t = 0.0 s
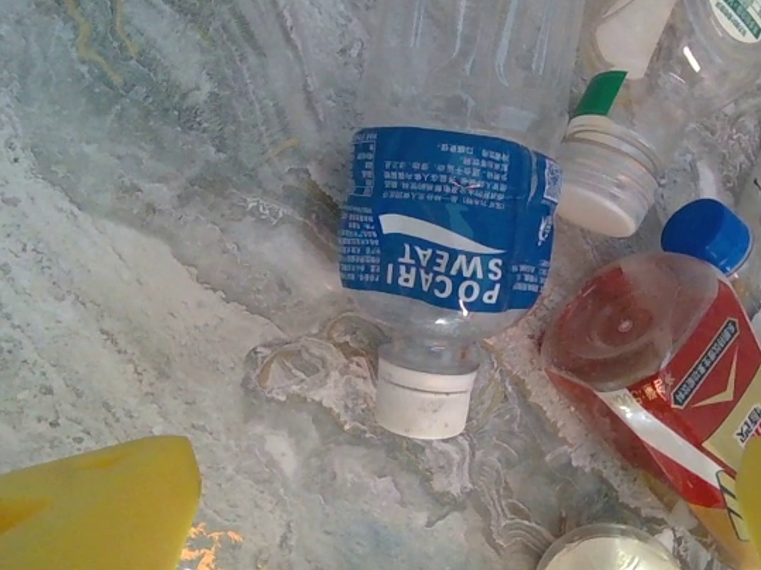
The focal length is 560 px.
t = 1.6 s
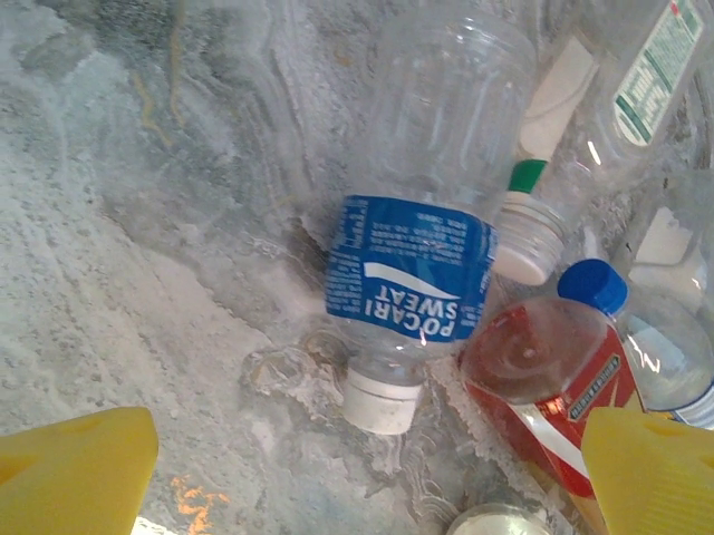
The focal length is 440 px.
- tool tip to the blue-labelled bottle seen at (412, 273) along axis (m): 0.068
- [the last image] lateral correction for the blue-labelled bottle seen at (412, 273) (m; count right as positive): +0.015
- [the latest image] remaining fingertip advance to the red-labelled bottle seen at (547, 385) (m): 0.081
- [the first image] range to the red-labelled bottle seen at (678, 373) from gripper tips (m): 0.112
